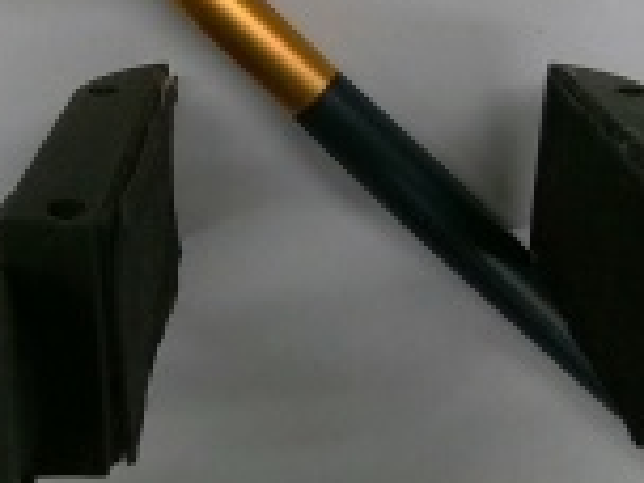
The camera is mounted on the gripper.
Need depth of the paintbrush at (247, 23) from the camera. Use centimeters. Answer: 9.8 centimeters.
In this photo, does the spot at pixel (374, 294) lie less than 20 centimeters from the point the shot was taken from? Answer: Yes.
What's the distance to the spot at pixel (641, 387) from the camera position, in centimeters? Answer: 7.7 centimeters.
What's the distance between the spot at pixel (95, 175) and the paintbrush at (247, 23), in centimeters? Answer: 3.1 centimeters.
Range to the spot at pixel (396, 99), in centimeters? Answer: 10.5 centimeters.
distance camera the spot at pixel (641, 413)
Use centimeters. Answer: 7.7 centimeters.
